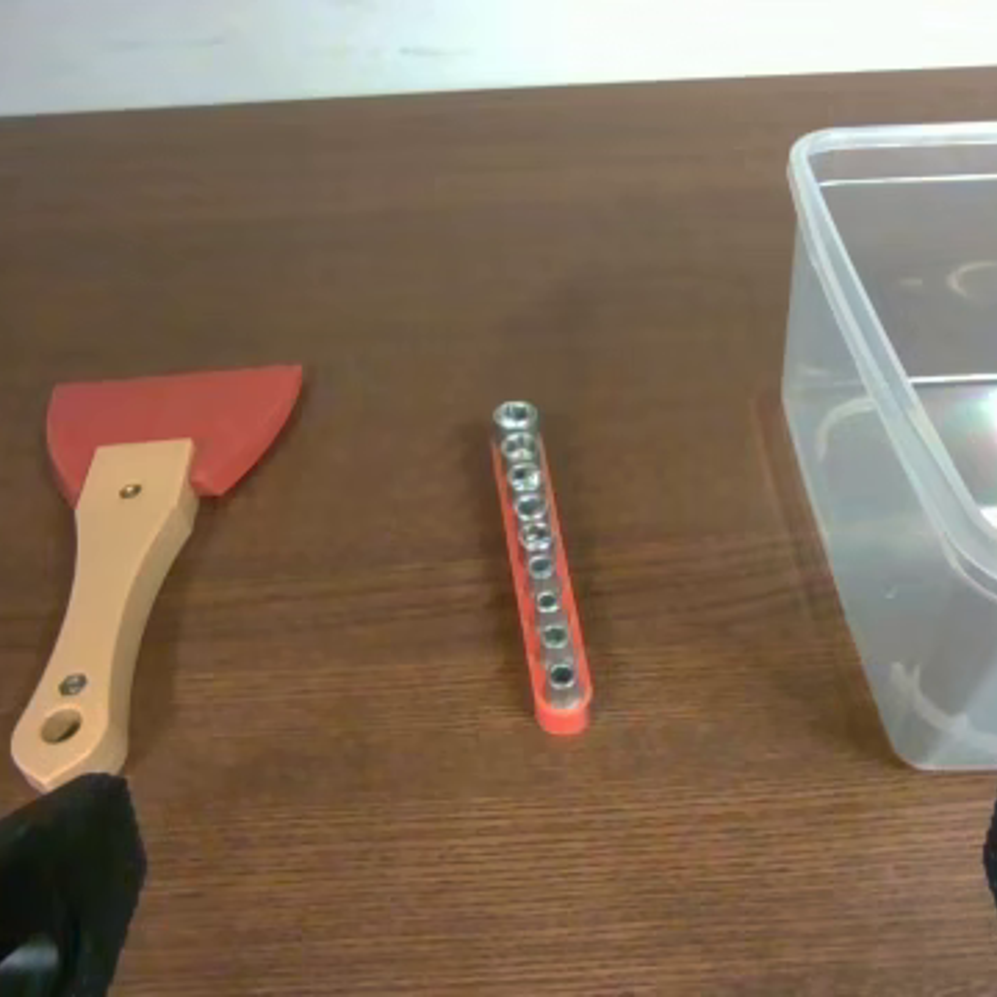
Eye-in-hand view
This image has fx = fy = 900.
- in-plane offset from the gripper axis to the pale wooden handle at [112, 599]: Left by 14 cm, then down by 7 cm.
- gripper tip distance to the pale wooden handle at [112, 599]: 22 cm.
